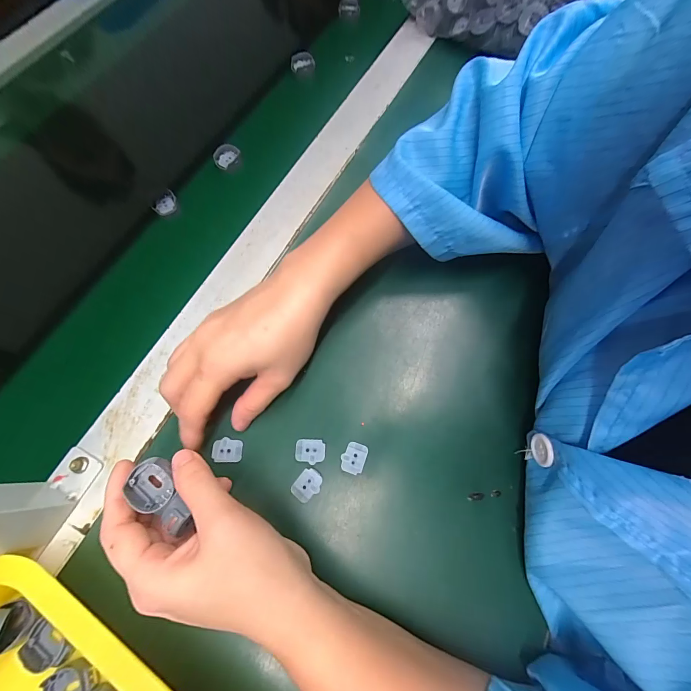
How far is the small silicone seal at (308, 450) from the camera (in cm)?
24.4
